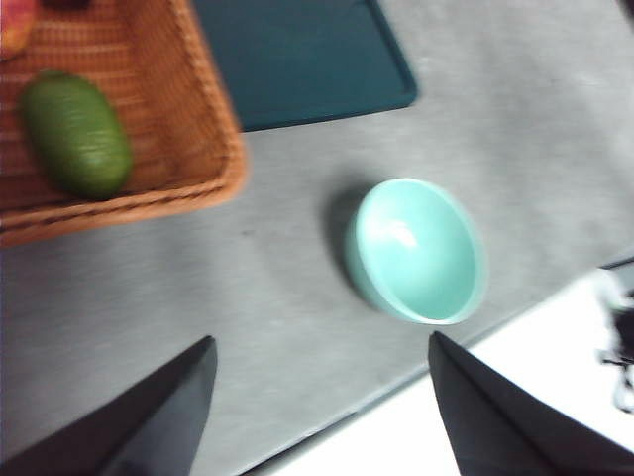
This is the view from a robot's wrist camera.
The avocado lies to the gripper's left.
Measured in the wrist cam image, the avocado's vertical distance from the end effector's aim line is 3.6 centimeters up.
In the gripper's forward direction, the gap from the tips to the avocado measures 15.4 centimeters.
